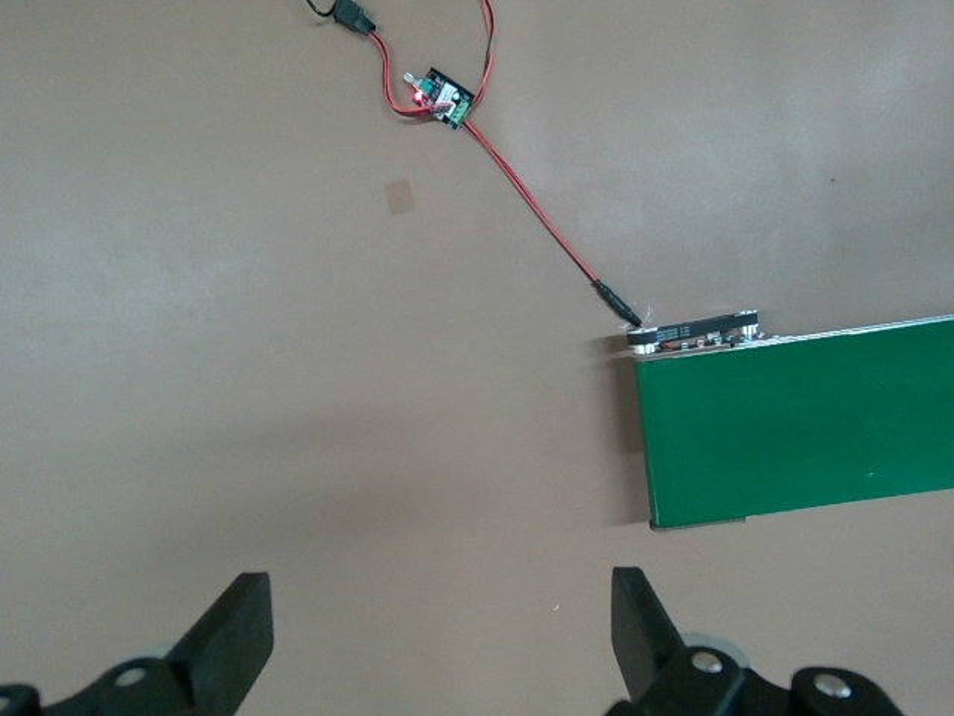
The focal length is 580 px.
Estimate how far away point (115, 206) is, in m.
0.55
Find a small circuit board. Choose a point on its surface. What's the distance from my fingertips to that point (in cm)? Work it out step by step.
Where the fingertips would meet: at (445, 582), depth ~ 16.4 cm
Small circuit board: at (436, 90), depth ~ 52.1 cm
Forward = object depth - fingertip depth = 52.1 - 16.4 = 35.7 cm
Right of the fingertips ~ -3.1 cm
Down from the fingertips ~ -31.0 cm
Total distance = sqrt(forward**2 + right**2 + down**2) = sqrt(35.7**2 + (-3.1)**2 + (-31.0)**2) = 47.4 cm
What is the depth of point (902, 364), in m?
0.48
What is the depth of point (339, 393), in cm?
56.8
